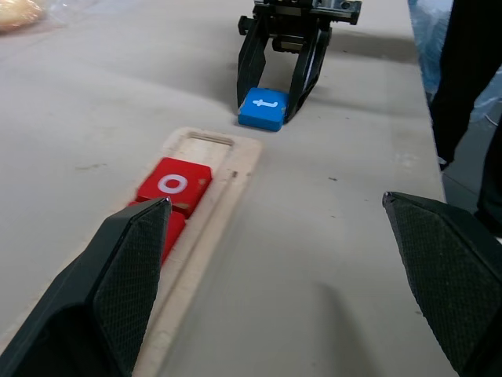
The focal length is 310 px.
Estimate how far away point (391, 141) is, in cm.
21.0
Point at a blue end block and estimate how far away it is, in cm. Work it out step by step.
Position in the image: (262, 110)
Edges: (242, 104), (285, 113)
Span in pixels = sqrt((285 - 242)^2 + (113 - 104)^2) = 44 px
Actual span ≈ 3.1 cm
Distance = focal length * actual span / span in pixels = 310 * 3.1 / 44 = 21.8 cm
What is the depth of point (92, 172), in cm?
18.8
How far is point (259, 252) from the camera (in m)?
0.15
